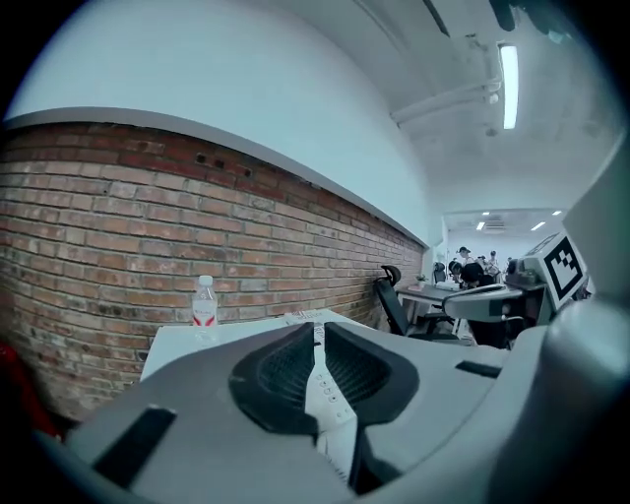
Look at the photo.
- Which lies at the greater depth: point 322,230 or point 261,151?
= point 322,230
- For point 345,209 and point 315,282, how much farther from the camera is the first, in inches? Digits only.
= 5.8
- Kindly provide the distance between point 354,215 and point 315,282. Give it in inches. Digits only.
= 21.9
